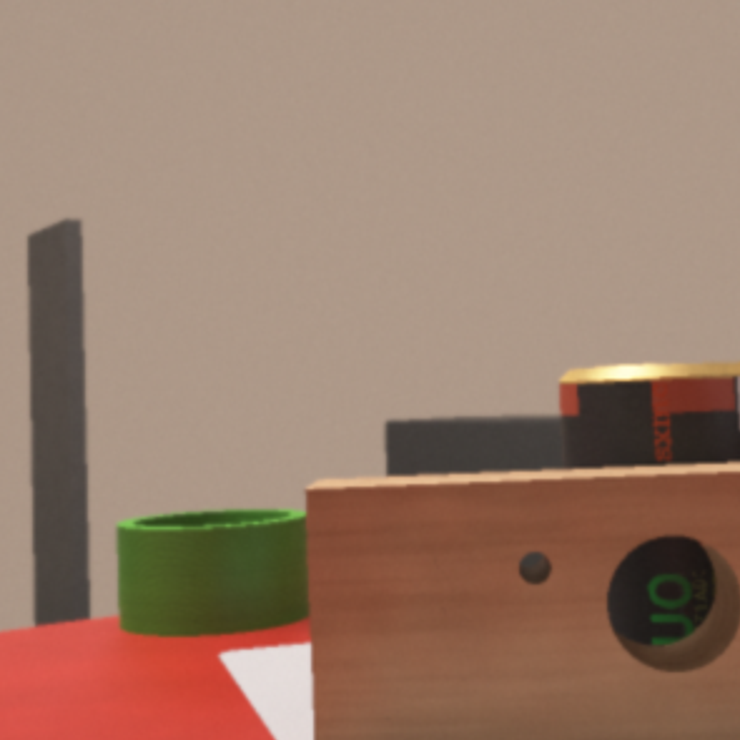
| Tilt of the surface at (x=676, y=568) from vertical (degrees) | 0 |
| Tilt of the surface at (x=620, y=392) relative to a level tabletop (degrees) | 89 |
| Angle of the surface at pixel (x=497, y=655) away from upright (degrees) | 0 |
